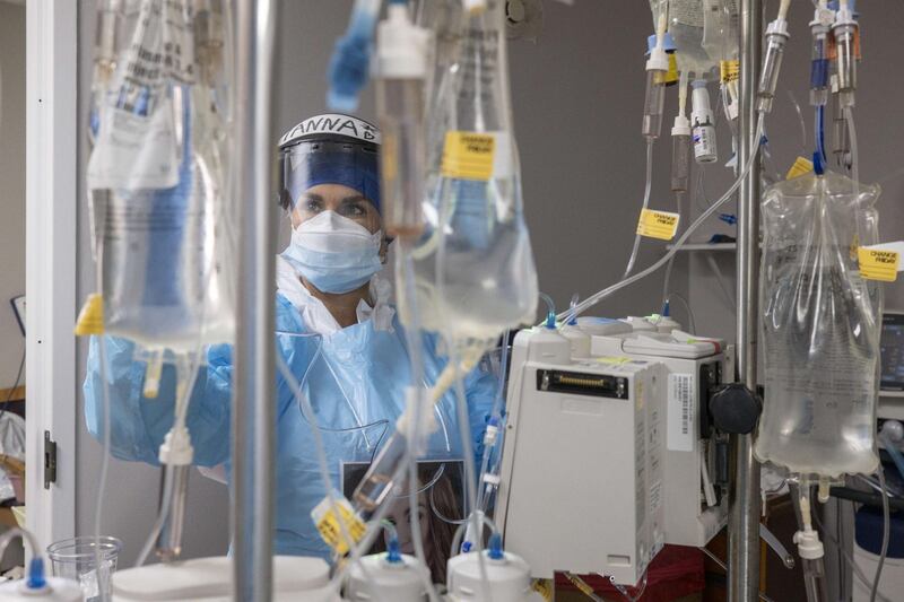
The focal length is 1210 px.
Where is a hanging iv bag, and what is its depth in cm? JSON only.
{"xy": [819, 328], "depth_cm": 131.7}
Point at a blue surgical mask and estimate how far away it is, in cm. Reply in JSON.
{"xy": [335, 252], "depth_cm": 187.9}
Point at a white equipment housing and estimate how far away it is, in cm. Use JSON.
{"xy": [611, 447], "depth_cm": 124.6}
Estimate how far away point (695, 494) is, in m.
1.36
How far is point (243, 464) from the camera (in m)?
0.90
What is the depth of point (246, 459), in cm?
89.5
